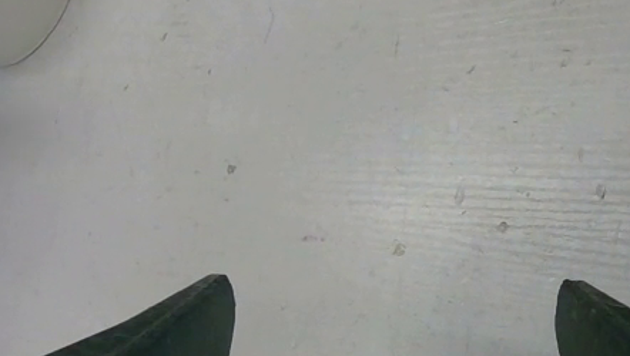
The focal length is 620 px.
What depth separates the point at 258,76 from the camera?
0.299 meters

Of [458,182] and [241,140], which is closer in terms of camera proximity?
[458,182]

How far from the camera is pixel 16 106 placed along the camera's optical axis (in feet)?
1.270

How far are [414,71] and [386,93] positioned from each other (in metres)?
0.014

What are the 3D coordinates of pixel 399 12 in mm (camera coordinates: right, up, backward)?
(37, 71, -266)

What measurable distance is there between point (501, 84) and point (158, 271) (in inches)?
7.20

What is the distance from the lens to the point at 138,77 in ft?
1.115

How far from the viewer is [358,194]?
261mm

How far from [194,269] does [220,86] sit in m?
0.089

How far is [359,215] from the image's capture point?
25.8 cm

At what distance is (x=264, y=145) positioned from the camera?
11.44 inches

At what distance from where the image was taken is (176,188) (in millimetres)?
313

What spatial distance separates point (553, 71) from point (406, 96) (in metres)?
0.060

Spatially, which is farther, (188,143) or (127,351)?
(188,143)

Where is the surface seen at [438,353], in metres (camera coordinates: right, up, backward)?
(0.047, -0.067, -0.230)

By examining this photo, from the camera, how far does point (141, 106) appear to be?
33.5 cm

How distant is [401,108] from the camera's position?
25.8 centimetres

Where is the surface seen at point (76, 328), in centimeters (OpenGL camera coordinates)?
(-12.0, -7.7, -33.1)

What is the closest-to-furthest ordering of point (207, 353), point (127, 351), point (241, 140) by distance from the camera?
point (127, 351)
point (207, 353)
point (241, 140)

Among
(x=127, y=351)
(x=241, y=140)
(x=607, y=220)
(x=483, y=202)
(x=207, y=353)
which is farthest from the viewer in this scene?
(x=241, y=140)

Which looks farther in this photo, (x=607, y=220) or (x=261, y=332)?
(x=261, y=332)

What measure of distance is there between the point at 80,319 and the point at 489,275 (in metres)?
0.214

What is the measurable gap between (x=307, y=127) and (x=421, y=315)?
0.098m
